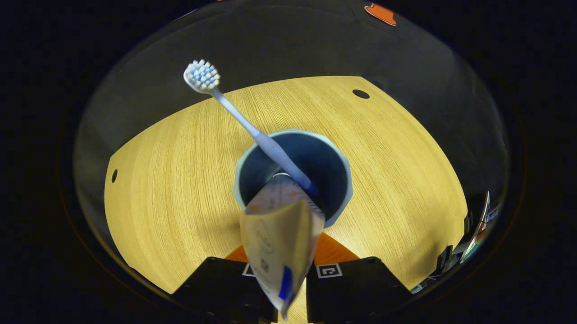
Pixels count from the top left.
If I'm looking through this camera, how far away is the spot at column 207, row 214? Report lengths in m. Roughly 0.257 m.
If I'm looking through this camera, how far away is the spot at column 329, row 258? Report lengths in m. Roughly 0.074 m.
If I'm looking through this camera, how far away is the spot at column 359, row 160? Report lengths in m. Roughly 0.321 m.
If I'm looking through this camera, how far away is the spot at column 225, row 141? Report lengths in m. Roughly 0.340 m.
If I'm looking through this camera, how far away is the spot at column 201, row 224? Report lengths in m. Roughly 0.244 m.
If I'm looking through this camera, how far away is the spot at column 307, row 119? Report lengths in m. Roughly 0.383 m.
